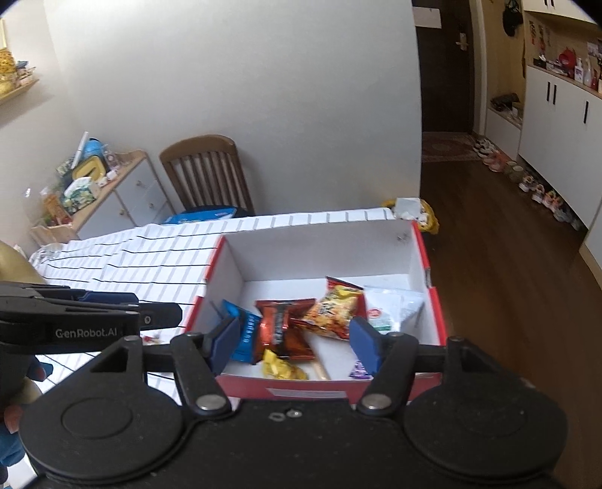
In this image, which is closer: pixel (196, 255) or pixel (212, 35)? pixel (196, 255)
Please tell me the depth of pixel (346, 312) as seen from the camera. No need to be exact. 31 cm
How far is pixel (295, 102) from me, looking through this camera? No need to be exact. 101 cm
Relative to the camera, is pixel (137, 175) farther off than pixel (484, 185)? no
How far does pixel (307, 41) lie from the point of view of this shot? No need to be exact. 83 cm
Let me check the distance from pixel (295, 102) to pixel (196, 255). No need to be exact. 80 cm
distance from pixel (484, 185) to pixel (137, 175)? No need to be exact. 229 cm
